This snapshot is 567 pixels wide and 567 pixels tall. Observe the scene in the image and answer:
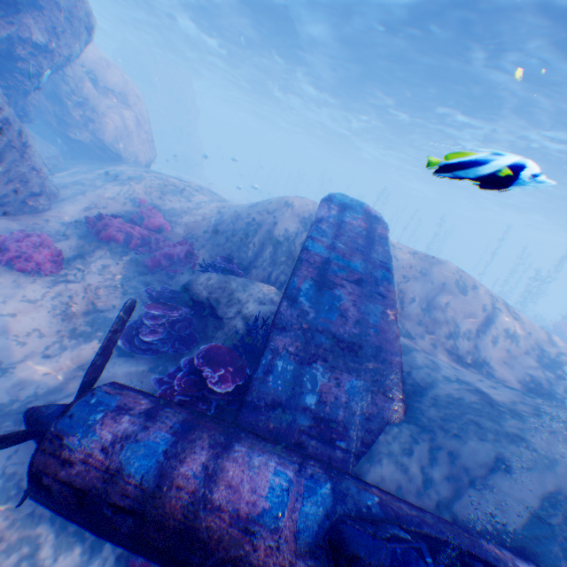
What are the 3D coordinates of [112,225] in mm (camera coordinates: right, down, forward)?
(-5197, -1759, 8594)

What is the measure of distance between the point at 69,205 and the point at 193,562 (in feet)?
35.7

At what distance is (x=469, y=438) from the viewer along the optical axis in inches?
162

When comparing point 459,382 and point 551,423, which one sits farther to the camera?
point 459,382

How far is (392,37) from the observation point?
15.2 m

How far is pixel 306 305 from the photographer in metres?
5.41

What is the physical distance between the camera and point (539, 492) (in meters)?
3.49

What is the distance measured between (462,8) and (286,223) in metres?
12.1

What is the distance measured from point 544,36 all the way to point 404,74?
26.7 feet

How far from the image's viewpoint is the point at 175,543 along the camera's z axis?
2592mm

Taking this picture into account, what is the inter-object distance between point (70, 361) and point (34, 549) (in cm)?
284

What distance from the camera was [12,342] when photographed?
503 cm

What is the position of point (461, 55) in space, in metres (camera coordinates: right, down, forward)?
(9.09, -11.67, 14.51)

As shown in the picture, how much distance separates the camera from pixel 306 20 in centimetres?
1681

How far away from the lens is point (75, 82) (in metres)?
12.7

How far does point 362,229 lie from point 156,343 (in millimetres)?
5305

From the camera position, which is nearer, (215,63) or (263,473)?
(263,473)

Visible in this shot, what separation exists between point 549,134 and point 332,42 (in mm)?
15274

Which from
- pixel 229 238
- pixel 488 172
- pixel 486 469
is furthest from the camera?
pixel 229 238

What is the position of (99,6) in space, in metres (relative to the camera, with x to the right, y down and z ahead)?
(-18.13, -27.30, 27.95)

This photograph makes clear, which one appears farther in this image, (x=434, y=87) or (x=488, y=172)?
(x=434, y=87)

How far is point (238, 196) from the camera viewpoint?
4009 cm

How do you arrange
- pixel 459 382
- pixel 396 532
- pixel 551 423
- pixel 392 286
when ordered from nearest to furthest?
pixel 396 532, pixel 551 423, pixel 459 382, pixel 392 286
